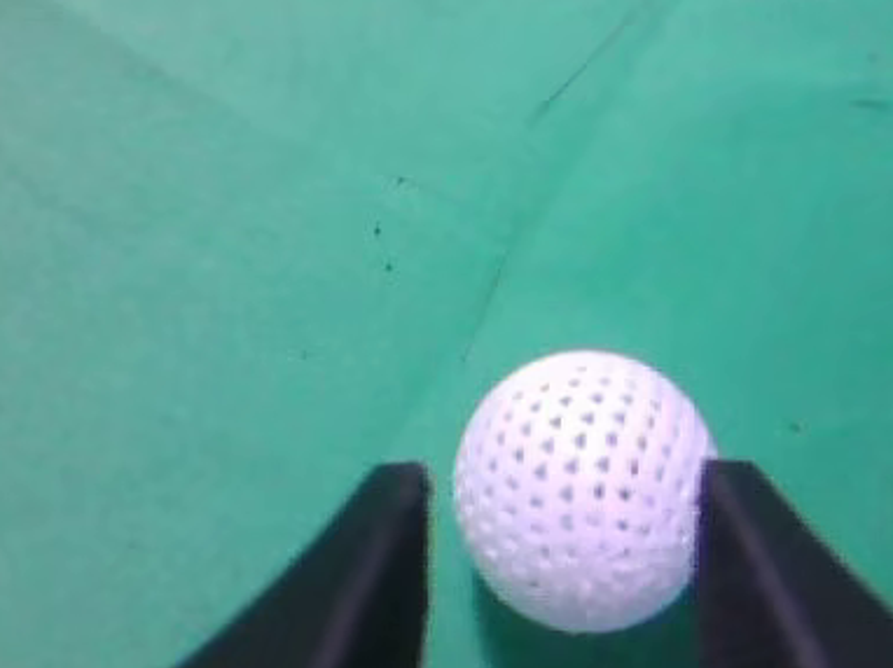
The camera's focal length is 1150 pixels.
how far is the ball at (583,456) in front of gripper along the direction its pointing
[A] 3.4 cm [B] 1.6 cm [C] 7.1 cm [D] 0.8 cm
A
